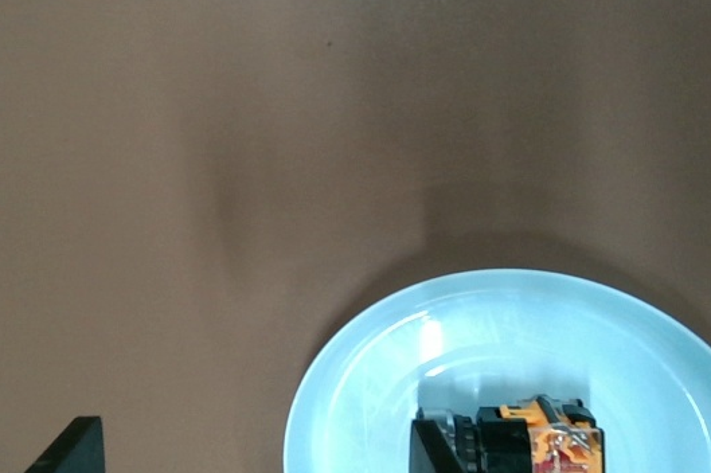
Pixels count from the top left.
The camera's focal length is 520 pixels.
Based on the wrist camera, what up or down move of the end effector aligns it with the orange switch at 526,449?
Down 14 millimetres

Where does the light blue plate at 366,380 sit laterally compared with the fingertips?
Right 44 millimetres

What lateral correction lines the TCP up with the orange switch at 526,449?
Right 99 millimetres

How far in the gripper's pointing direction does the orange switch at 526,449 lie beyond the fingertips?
29 millimetres

